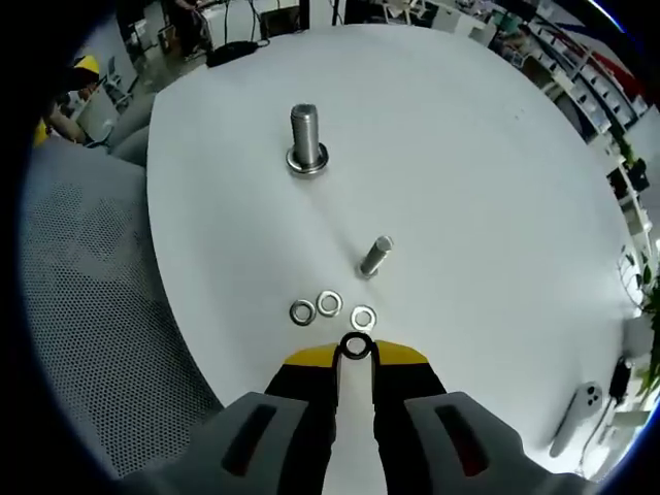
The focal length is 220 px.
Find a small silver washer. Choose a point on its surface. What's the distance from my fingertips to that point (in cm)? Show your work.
Where the fingertips would meet: at (365, 336), depth ≈ 12.8 cm
Small silver washer: at (328, 294), depth ≈ 16.0 cm
Ahead = object depth - fingertip depth = 16.0 - 12.8 = 3.2 cm
Right of the fingertips ≈ -2.5 cm
Down from the fingertips ≈ -2.1 cm
Straight-line distance = √(ahead² + right² + down²) = √(3.2² + (-2.5)² + (-2.1)²) = 4.6 cm
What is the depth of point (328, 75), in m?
0.249
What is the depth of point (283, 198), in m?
0.181
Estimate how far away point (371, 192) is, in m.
0.190
